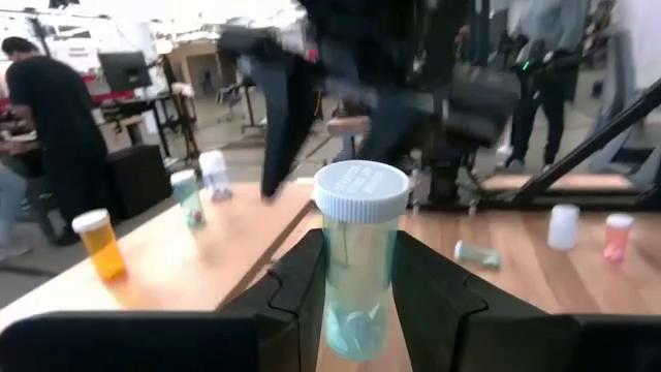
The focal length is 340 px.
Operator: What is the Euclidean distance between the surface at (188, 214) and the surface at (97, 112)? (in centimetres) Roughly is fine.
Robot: 402 cm
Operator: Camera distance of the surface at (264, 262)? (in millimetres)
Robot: 322 mm
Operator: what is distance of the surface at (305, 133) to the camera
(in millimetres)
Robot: 218 mm
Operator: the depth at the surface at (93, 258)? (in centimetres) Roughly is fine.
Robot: 31 cm
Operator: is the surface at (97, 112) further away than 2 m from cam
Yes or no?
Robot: Yes
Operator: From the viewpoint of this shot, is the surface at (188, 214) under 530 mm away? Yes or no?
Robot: Yes
